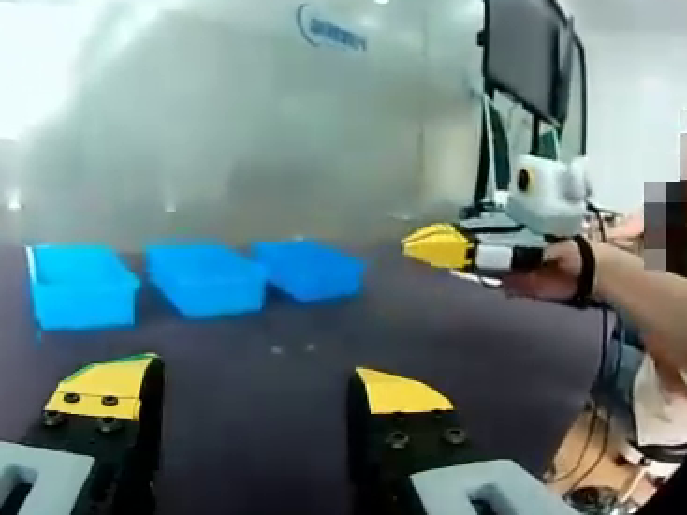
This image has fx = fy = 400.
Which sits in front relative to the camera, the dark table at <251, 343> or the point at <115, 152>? dark table at <251, 343>
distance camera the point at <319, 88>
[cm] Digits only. 88.5
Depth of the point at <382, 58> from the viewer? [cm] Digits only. 101.6
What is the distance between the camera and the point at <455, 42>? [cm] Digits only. 127.1
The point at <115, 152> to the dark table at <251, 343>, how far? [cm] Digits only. 44.4
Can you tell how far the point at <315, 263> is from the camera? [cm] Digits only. 70.4
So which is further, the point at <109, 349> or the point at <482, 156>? point at <482, 156>
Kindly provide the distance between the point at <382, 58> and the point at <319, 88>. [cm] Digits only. 26.8
